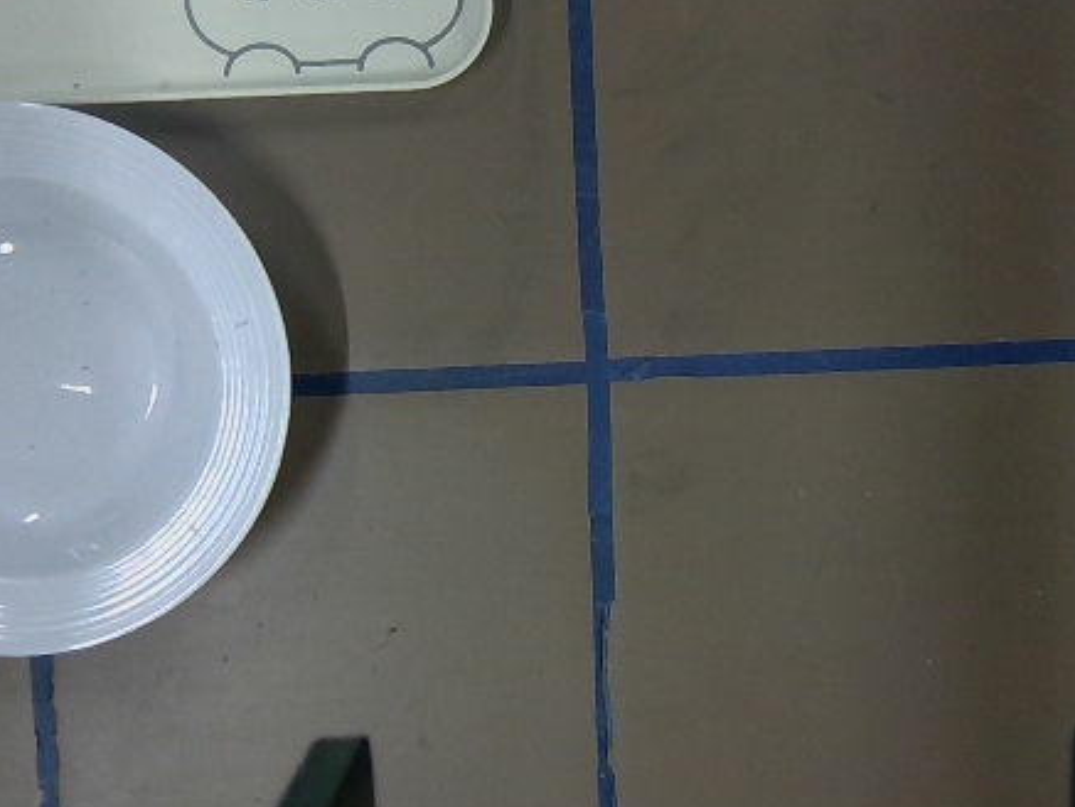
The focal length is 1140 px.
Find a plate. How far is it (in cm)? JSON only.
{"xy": [65, 362], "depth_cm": 48.5}
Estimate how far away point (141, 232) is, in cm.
46.3
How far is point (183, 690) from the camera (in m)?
0.499
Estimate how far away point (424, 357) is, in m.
0.496
